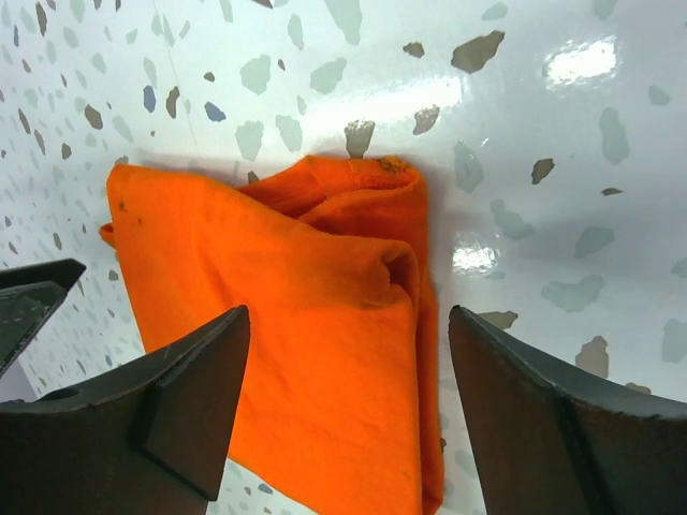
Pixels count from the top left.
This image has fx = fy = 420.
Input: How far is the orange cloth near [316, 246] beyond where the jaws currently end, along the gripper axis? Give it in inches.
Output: 1.3 inches
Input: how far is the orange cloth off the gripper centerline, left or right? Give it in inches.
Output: left 0.5 inches
